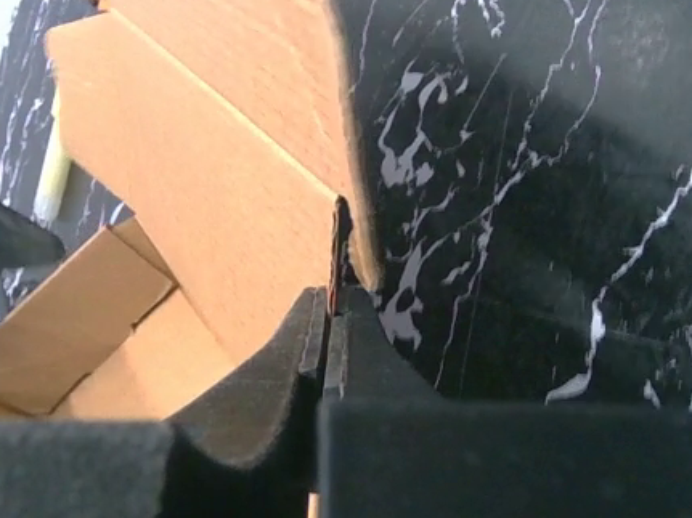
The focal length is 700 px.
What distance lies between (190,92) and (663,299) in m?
0.14

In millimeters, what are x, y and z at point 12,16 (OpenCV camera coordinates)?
(-327, -238, 677)

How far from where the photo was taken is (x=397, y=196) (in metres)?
0.23

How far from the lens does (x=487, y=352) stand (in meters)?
0.20

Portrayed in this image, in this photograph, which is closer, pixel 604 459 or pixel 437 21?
pixel 604 459

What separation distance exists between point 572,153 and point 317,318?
0.10 metres

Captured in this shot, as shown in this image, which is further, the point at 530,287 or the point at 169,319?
the point at 169,319

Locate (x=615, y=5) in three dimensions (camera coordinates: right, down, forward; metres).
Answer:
(0.071, -0.067, 0.177)

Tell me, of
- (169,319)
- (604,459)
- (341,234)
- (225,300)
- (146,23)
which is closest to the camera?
(604,459)

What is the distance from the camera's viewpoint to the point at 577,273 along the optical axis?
0.592ft

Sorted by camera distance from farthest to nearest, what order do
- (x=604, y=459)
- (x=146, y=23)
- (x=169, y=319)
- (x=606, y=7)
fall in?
(x=169, y=319), (x=146, y=23), (x=606, y=7), (x=604, y=459)

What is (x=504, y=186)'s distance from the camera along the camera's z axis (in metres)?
0.20

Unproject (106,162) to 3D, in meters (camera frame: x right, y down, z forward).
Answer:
(-0.101, -0.041, 0.296)

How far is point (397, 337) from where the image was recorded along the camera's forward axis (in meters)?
0.23

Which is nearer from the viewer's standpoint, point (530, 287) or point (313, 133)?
point (313, 133)

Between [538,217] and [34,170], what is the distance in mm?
480

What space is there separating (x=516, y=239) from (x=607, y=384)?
0.05m

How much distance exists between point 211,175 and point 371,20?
9.0cm

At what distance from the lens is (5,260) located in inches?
14.12

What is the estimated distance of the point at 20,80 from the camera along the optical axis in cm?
62.6

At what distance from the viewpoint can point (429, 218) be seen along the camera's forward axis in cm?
22.3

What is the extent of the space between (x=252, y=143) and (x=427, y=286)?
2.92 inches

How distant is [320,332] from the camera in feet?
0.38
